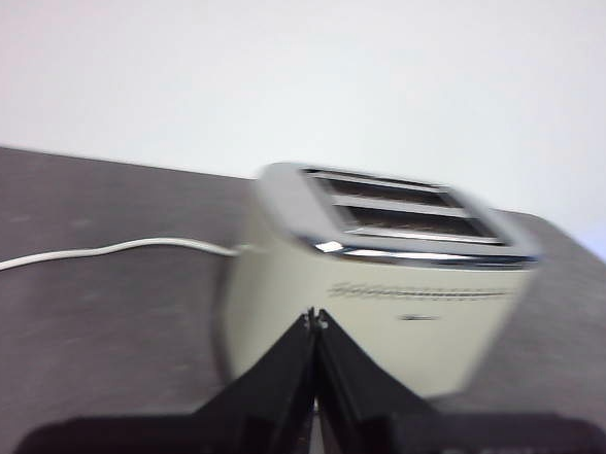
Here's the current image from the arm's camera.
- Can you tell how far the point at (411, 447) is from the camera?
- 5.2 cm
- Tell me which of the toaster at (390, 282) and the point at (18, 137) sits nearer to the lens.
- the toaster at (390, 282)
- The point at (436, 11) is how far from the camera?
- 78.4 cm
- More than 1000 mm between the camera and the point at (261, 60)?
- no
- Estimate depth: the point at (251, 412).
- 7.9 cm
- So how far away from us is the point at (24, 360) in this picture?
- 38.8 cm
